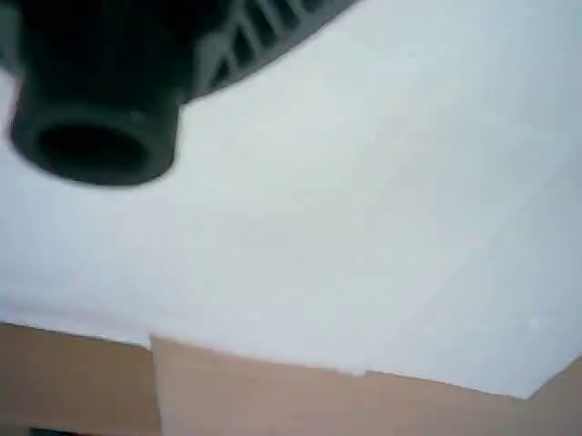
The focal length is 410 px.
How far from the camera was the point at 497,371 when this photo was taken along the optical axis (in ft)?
0.670

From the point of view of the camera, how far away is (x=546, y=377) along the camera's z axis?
0.200m

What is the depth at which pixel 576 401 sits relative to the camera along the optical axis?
0.192m

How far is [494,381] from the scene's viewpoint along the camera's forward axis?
0.204 metres

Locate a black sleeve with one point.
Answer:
[91, 127]
